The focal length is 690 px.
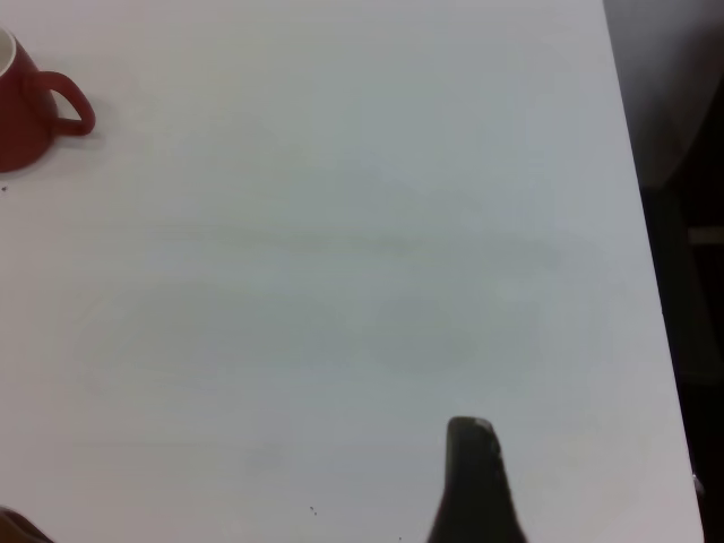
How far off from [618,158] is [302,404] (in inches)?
13.35

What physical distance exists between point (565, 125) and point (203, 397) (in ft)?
1.25

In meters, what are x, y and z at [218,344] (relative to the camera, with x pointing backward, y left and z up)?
(-0.496, 0.099, -0.048)

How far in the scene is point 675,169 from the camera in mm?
1090

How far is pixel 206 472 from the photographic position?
0.45 metres

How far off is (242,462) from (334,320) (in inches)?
4.69

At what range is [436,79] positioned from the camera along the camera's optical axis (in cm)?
62.3

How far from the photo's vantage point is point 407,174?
1.879ft

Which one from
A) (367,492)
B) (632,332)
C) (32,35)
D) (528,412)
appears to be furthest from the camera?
(32,35)

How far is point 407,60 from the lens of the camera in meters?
0.63

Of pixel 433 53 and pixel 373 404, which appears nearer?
pixel 373 404

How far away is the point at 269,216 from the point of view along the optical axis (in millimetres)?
548

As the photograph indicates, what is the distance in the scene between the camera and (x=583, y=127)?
1.977ft

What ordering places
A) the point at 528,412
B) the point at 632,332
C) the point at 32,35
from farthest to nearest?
the point at 32,35 > the point at 632,332 > the point at 528,412

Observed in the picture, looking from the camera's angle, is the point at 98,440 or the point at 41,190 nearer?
the point at 98,440

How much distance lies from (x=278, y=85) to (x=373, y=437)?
0.33m

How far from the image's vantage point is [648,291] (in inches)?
20.80

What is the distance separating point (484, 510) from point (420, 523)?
37.1cm

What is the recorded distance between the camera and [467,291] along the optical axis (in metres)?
0.52

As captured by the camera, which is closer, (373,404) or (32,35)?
(373,404)

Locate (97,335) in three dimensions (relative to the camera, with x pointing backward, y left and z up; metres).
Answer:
(-0.496, 0.184, -0.042)

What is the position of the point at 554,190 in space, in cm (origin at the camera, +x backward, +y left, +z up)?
(-57.0, -16.4, 7.2)

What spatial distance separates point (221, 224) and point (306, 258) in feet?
0.24
